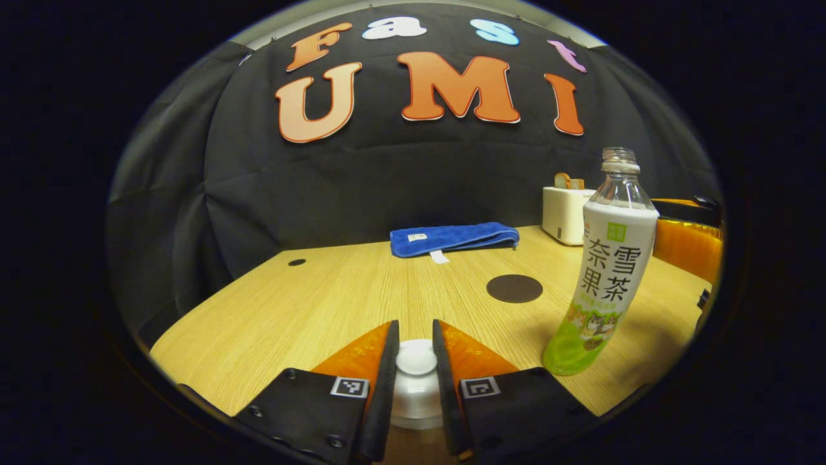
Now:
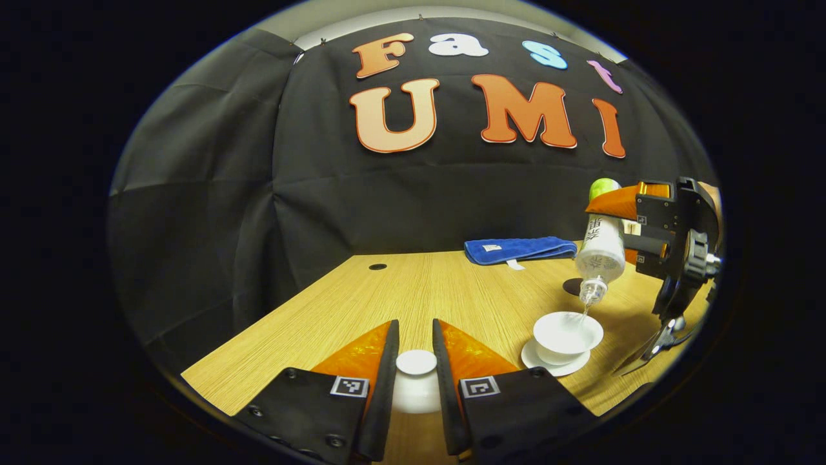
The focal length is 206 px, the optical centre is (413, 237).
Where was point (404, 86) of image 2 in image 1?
[326, 73]
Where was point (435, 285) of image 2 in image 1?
[339, 281]
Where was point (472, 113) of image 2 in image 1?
[394, 92]
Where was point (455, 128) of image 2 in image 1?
[375, 110]
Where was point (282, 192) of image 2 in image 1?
[212, 192]
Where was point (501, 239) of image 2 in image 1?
[432, 227]
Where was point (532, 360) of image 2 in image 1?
hidden
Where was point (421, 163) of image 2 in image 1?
[338, 150]
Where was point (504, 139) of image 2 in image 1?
[428, 116]
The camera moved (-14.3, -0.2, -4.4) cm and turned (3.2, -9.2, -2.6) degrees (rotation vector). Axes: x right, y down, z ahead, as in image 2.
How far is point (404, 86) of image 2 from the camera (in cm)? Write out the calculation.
Match in image 1: (326, 73)
Lens distortion: too large to triangulate
Estimated depth ≈ 51.1 cm
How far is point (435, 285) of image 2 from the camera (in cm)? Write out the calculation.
Match in image 1: (339, 281)
Lens distortion: too large to triangulate
Estimated depth ≈ 46.0 cm
